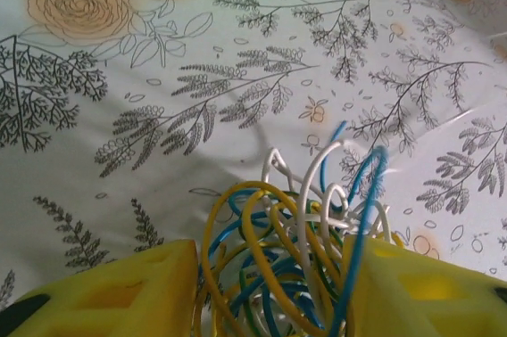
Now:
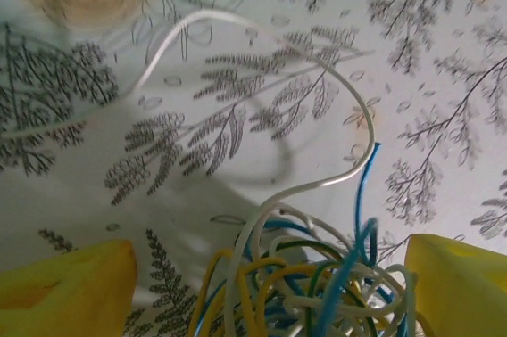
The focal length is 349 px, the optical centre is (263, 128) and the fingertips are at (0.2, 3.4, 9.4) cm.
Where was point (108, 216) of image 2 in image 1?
[97, 186]
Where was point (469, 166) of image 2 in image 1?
[408, 153]
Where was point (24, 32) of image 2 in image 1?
[29, 42]
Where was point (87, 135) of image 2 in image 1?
[80, 120]
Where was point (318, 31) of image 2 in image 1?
[272, 50]
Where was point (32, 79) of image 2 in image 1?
[34, 77]
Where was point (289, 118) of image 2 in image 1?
[253, 112]
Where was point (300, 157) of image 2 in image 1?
[264, 143]
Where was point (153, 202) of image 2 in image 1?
[138, 176]
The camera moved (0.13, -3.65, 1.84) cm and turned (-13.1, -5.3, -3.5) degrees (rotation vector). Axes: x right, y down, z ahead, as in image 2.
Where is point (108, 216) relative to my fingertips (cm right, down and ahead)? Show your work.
Match in image 1: (97, 186)
Lens distortion: small
Corrected for the turn = (97, 186) rotated by (13.1, 5.3, 3.5) degrees = (136, 96)
Shift in y = 96 - 216 = -120 px
Pixels from centre = 96 - 128 = -32 px
Depth = (focal length * move down - pixels from centre * move ahead) / shift = (349 * (-3.65) - (-32) * 1.84) / (-120) = (-1273.85 - (-58.88)) / (-120) = -1214.97 / (-120) = 10.1 cm
Right of the camera = (x - centre x) * depth / focal length = (108 - 263) * 10.1 / 349 = -4.5 cm
Down from the camera = (y - centre y) * depth / focal length = (216 - 128) * 10.1 / 349 = 2.5 cm
Offset = (right, down, depth) - fingertips = (-4.5, 2.5, 10.1) - (0.2, 3.4, 9.4) = (-4.7, -0.9, 0.7) cm
Between the fingers? maybe
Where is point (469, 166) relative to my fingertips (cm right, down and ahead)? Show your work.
Match in image 1: (408, 153)
Lens distortion: small
Corrected for the turn = (408, 153) rotated by (13.1, 5.3, 3.5) degrees = (449, 82)
Shift in y = 82 - 166 = -84 px
Pixels from centre = 82 - 128 = -46 px
Depth = (focal length * move down - pixels from centre * move ahead) / shift = (349 * (-3.65) - (-46) * 1.84) / (-84) = (-1273.85 - (-84.64)) / (-84) = -1189.21 / (-84) = 14.2 cm
Right of the camera = (x - centre x) * depth / focal length = (469 - 263) * 14.2 / 349 = 8.4 cm
Down from the camera = (y - centre y) * depth / focal length = (166 - 128) * 14.2 / 349 = 1.5 cm
Offset = (right, down, depth) - fingertips = (8.4, 1.5, 14.2) - (0.2, 3.4, 9.4) = (8.2, -1.9, 4.8) cm
Between the fingers? no
